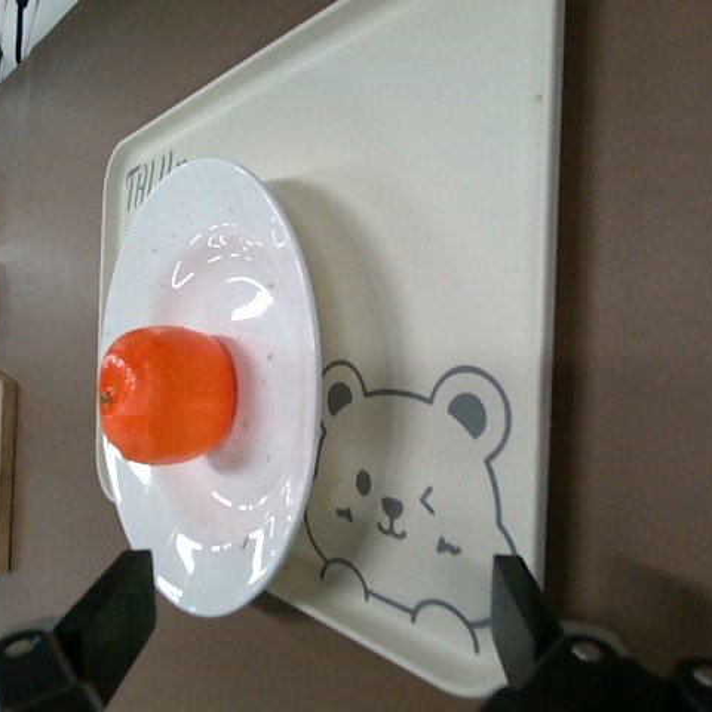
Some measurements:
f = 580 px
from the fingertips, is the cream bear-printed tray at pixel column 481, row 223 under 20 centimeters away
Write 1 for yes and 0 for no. 1
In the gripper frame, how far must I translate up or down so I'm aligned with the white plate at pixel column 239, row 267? 9.1 centimeters up
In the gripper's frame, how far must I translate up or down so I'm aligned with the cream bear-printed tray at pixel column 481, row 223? 10.2 centimeters up
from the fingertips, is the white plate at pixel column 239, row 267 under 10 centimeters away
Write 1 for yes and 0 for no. 0
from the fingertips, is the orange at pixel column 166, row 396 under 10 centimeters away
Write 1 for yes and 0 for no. 0
